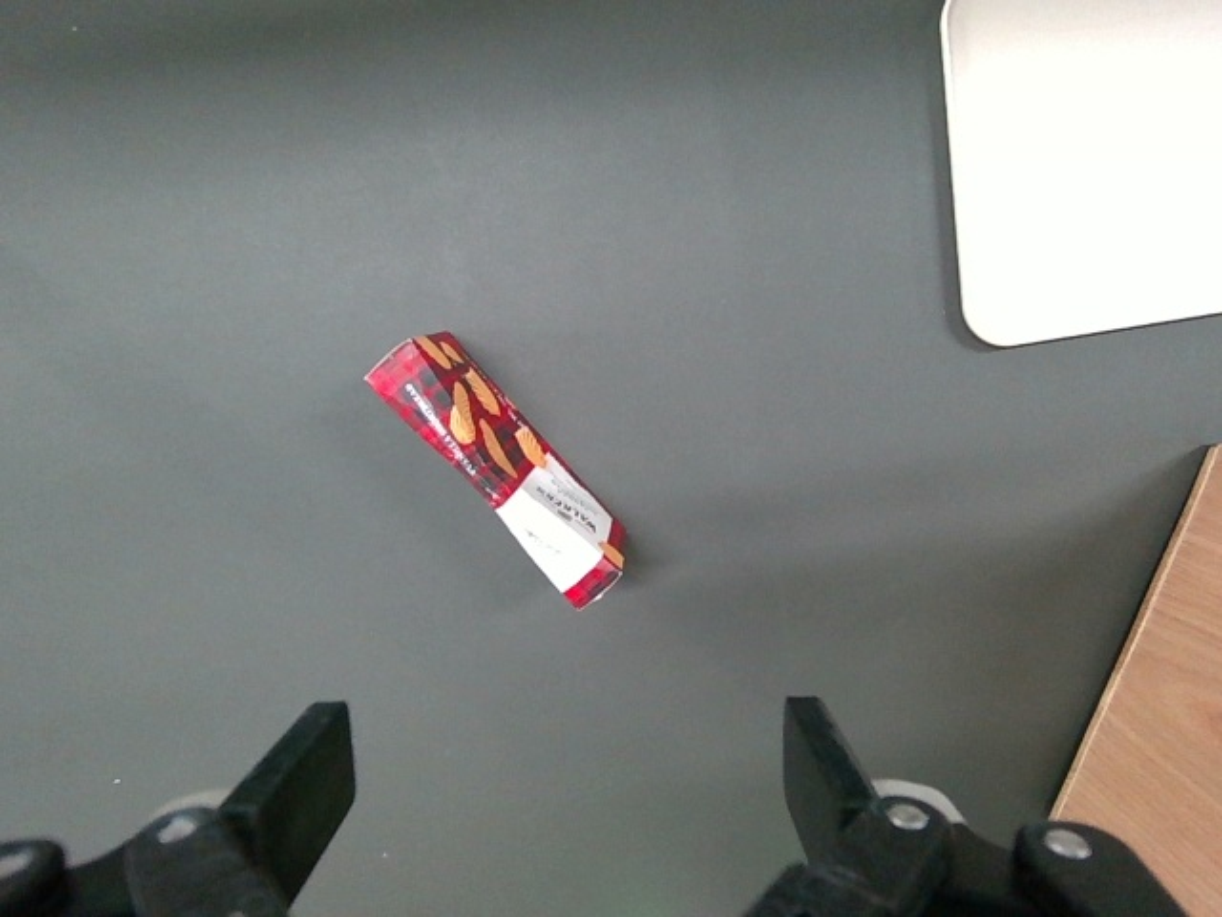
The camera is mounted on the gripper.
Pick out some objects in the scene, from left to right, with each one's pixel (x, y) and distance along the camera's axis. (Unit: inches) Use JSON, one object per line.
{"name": "red snack bar", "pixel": [432, 383], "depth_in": 18.9}
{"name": "white tray", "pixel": [1085, 136], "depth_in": 21.2}
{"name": "brown wooden board", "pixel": [1146, 770], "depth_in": 21.4}

